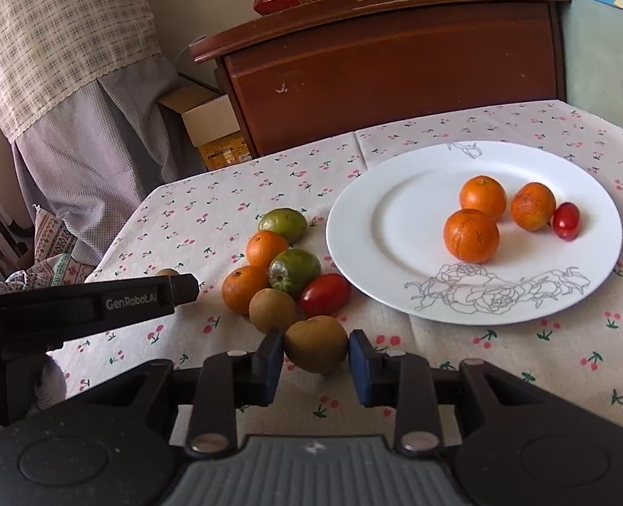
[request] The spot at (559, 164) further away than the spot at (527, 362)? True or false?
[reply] true
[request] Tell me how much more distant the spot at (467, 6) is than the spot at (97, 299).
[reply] 21.0 centimetres
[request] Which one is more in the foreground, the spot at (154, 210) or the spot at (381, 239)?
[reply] the spot at (381, 239)
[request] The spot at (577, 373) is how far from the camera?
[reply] 12.2 centimetres
